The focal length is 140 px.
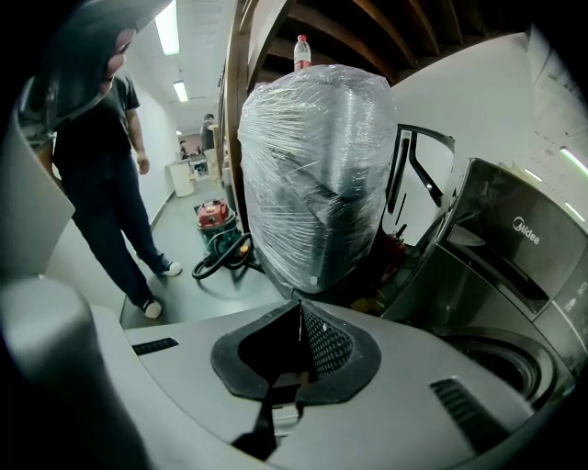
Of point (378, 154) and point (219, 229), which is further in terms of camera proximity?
point (219, 229)

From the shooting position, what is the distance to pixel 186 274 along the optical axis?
2.847ft

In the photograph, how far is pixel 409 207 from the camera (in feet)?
2.603

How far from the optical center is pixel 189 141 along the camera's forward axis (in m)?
3.238

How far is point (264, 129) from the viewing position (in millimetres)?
405

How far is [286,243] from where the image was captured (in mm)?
534

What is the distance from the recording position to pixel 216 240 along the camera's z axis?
32.35 inches

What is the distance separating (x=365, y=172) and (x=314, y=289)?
19.03 inches

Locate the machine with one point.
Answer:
(496,267)

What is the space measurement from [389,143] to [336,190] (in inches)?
10.98

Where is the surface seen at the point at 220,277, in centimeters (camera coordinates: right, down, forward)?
(-57.0, 31.1, 88.2)

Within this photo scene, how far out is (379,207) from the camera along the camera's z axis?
564mm

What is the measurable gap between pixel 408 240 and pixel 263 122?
1127 mm

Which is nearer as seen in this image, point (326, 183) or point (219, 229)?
point (326, 183)

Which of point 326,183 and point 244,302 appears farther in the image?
point 244,302

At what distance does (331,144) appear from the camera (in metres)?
0.332

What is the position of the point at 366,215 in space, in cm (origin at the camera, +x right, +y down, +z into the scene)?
(24.3, -6.9, 48.5)

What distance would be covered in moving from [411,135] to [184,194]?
3.474m
